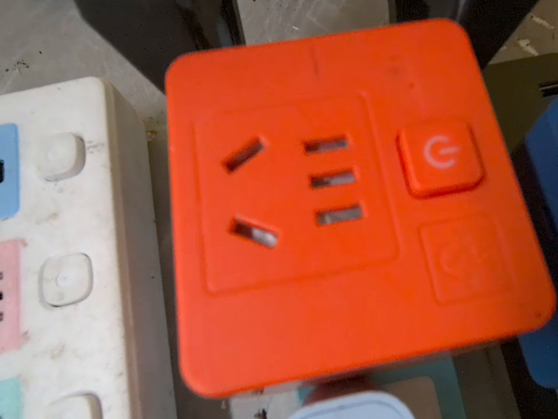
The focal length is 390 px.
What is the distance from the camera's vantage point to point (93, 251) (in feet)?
0.447

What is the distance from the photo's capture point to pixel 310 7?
20.4 centimetres

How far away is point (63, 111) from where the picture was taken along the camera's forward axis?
15.7cm

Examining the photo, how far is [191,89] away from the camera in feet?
0.257

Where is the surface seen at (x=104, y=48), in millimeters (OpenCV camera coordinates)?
(-80, -70, 209)

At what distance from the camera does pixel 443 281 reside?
0.190 feet

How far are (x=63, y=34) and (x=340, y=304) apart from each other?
21.2cm

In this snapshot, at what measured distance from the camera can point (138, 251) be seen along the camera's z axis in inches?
5.75

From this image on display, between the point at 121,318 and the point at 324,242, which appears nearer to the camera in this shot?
the point at 324,242

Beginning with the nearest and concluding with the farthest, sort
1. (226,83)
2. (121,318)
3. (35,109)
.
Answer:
(226,83), (121,318), (35,109)

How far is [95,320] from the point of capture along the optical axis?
0.128 m

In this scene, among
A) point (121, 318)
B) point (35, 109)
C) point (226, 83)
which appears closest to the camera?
point (226, 83)

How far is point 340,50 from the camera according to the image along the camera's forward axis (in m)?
0.077

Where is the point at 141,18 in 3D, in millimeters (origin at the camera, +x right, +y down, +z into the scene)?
(-28, -37, 93)

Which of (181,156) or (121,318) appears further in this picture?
(121,318)

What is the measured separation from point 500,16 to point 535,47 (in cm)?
11.6

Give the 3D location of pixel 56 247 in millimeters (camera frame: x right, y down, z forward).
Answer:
(-71, 13, 139)

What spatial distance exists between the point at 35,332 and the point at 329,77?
11.6 cm

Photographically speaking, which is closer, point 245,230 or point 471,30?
point 245,230

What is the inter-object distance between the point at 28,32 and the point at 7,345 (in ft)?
0.497

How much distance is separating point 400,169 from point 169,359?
0.379ft

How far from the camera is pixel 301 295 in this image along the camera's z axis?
0.060m

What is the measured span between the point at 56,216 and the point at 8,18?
5.17 inches
